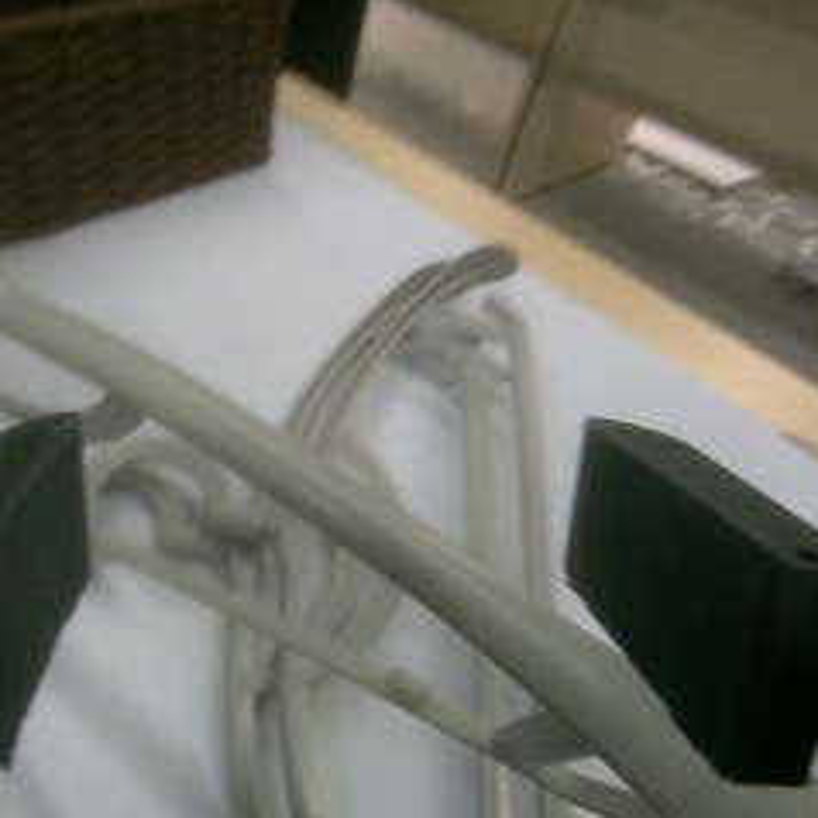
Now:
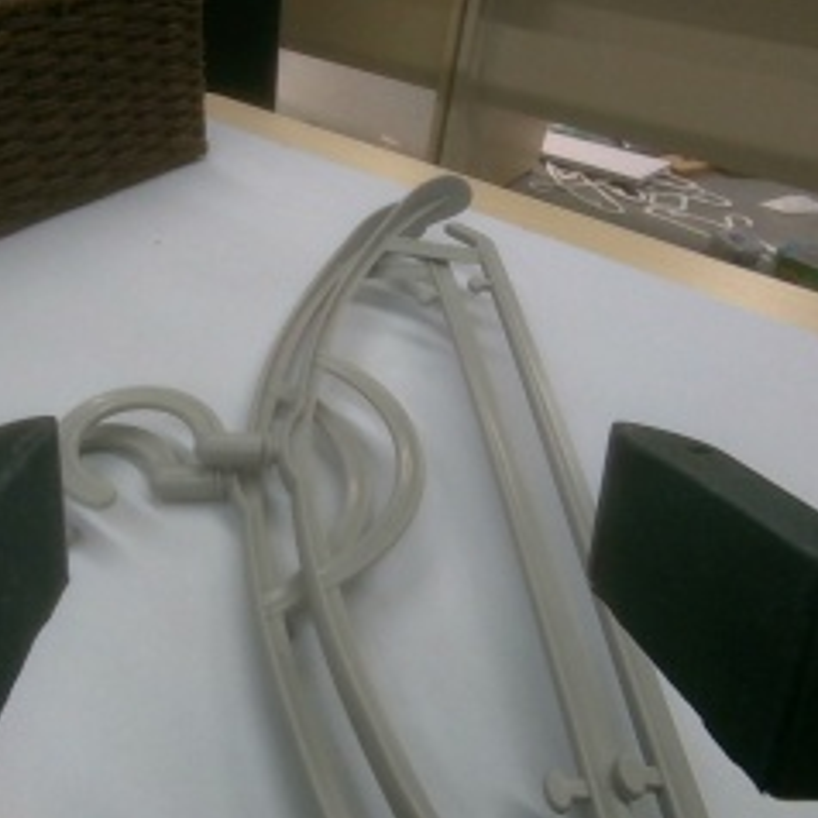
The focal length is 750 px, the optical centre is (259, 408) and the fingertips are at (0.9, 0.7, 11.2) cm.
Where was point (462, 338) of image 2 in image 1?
[472, 421]
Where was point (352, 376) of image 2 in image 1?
[361, 454]
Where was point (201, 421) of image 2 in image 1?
[211, 484]
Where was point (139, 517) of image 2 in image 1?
[144, 567]
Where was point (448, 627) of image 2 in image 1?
[399, 752]
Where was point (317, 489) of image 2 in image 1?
[307, 569]
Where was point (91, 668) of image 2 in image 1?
[82, 710]
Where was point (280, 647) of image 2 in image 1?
[245, 723]
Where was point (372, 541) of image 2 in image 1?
[345, 640]
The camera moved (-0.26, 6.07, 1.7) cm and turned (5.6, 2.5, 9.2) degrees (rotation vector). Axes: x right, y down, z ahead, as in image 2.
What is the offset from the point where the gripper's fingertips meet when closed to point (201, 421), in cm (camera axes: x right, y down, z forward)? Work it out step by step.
In image 1: (211, 484)
Lens distortion: small
Without the rotation = (211, 484) rotated by (-5.6, -2.5, -9.2) degrees = (196, 569)
Shift in y = 569 − 421 = 148 px
Pixels from centre = 569 − 408 = 161 px
Depth = (focal length × move down − pixels from centre × move ahead) ÷ shift = (750 × 6.07 − 161 × 1.7) ÷ 148 = (4552.5 − 273.7) ÷ 148 = 4278.8 ÷ 148 = 28.9 cm
Right of the camera = (x − centre x) × depth ÷ focal length = (201 − 259) × 28.9 ÷ 750 = -2.2 cm
Down from the camera = (y − centre y) × depth ÷ focal length = (421 − 408) × 28.9 ÷ 750 = 0.5 cm
Offset = (right, down, depth) − fingertips = (-2.2, 0.5, 28.9) − (0.9, 0.7, 11.2) = (-3.1, -0.2, 17.7) cm
Is that point where the fingertips would close? no
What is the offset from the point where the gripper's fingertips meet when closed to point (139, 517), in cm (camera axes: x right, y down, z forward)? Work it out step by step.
In image 1: (144, 567)
Lens distortion: small
Without the rotation = (144, 567) rotated by (-5.6, -2.5, -9.2) degrees = (141, 666)
Shift in y = 666 − 517 = 149 px
Pixels from centre = 666 − 408 = 258 px
Depth = (focal length × move down − pixels from centre × move ahead) ÷ shift = (750 × 6.07 − 258 × 1.7) ÷ 149 = (4552.5 − 438.6) ÷ 149 = 4113.9 ÷ 149 = 27.6 cm
Right of the camera = (x − centre x) × depth ÷ focal length = (139 − 259) × 27.6 ÷ 750 = -4.4 cm
Down from the camera = (y − centre y) × depth ÷ focal length = (517 − 408) × 27.6 ÷ 750 = 4.0 cm
Offset = (right, down, depth) − fingertips = (-4.4, 4.0, 27.6) − (0.9, 0.7, 11.2) = (-5.3, 3.3, 16.4) cm
Is that point where the fingertips would close? no
